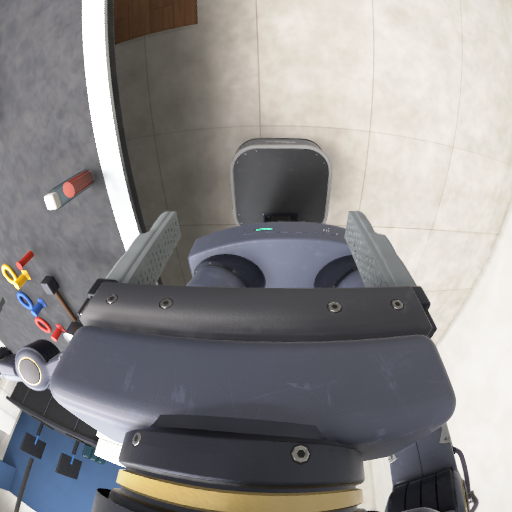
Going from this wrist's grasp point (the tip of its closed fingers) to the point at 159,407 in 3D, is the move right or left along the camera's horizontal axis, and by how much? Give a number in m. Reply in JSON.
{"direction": "left", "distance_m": 0.025}

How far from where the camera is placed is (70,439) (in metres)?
3.351

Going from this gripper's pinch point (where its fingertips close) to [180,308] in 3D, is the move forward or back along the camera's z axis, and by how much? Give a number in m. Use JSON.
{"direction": "back", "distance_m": 0.090}

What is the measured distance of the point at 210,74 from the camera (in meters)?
1.060

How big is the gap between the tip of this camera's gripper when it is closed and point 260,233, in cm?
37.9

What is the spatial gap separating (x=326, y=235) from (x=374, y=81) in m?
1.101

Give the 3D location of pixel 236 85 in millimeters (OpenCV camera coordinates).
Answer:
(-99, -867, 1094)

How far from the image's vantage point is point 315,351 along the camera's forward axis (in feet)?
0.190

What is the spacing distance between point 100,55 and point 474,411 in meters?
3.188

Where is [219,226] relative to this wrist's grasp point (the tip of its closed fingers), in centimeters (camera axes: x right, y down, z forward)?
(-23.4, -16.5, 142.8)

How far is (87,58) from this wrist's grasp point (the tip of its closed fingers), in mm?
574

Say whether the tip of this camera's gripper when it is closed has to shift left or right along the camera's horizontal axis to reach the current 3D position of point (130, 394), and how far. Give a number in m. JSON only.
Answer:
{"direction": "left", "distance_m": 0.033}

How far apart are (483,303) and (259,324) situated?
2.599 metres

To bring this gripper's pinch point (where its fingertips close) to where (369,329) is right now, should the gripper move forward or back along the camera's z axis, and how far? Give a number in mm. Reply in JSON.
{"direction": "back", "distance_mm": 100}

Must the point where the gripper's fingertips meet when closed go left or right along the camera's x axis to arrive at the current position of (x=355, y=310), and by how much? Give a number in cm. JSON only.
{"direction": "right", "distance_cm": 2.5}

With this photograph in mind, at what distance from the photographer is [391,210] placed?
56.88 inches

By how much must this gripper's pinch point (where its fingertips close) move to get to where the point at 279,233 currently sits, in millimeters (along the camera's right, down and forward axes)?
(46, -26, 371)

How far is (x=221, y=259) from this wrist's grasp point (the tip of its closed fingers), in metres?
0.375

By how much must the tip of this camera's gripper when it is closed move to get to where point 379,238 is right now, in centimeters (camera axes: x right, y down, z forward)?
(6.1, 1.2, -3.9)

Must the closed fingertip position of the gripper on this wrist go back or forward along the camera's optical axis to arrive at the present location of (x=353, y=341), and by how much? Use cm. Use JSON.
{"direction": "back", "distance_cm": 10.2}
